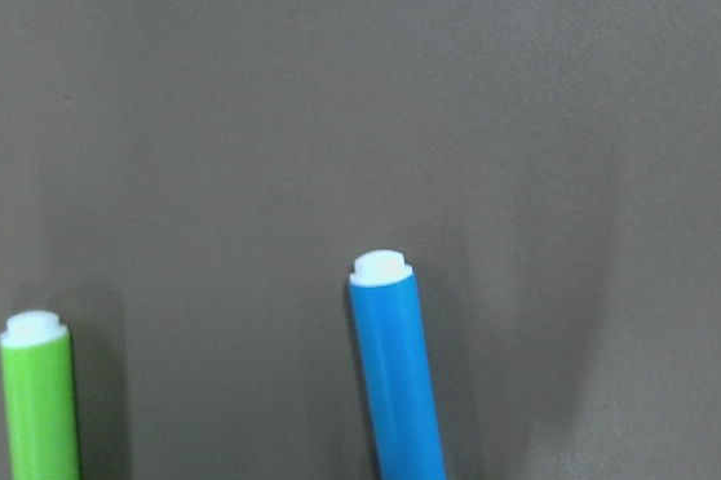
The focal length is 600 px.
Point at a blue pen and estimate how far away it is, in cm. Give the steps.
Pixel: (406, 399)
Edges: (364, 390), (431, 379)
Apparent size = √((431 − 364)² + (390 − 379)²) = 68 px
Physical size ≈ 1.6 cm
Distance = focal length × physical size ÷ apparent size = 600 × 1.6 ÷ 68 = 14.1 cm
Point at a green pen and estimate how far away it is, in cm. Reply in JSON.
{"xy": [41, 417], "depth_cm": 14.8}
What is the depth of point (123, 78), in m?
0.152
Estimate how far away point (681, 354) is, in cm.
14.9
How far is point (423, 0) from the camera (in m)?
0.146
